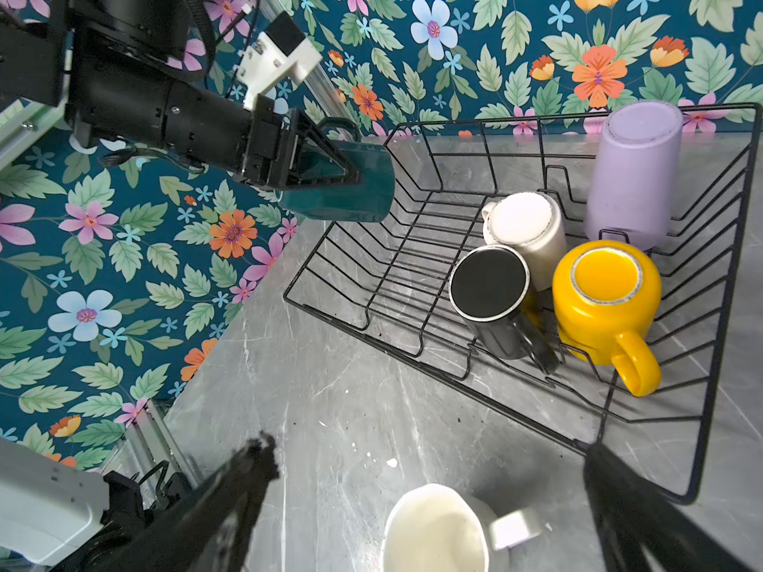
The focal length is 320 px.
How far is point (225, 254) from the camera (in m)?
0.714
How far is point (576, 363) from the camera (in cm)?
35.2
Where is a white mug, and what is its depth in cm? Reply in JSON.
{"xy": [445, 533], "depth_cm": 32.4}
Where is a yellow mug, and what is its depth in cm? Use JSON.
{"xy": [607, 279], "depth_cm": 25.9}
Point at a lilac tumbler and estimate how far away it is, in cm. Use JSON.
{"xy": [630, 199], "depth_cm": 31.1}
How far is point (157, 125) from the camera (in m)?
0.242
